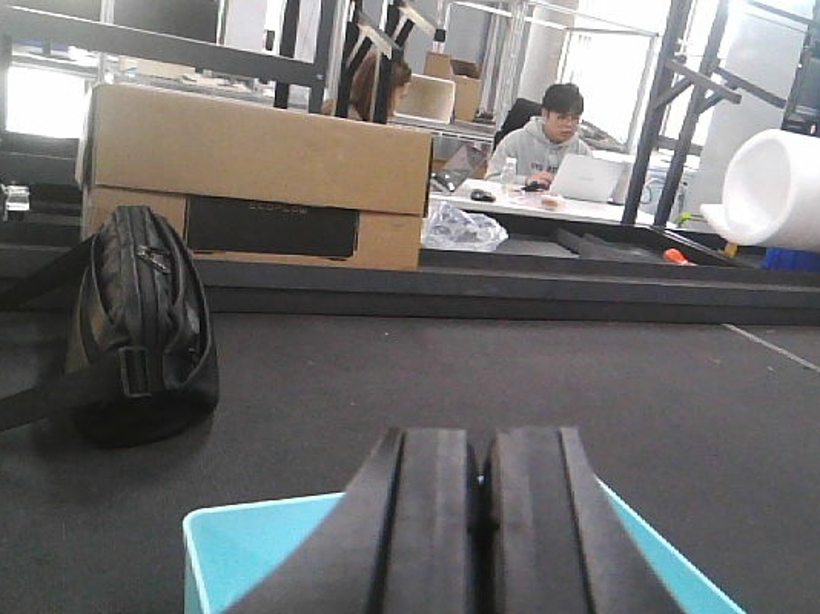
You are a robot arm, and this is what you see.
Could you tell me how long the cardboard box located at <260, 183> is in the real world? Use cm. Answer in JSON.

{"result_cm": 48}

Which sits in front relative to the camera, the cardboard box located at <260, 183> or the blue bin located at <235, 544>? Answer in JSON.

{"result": "blue bin"}

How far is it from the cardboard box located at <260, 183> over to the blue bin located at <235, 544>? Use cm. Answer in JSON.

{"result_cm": 68}

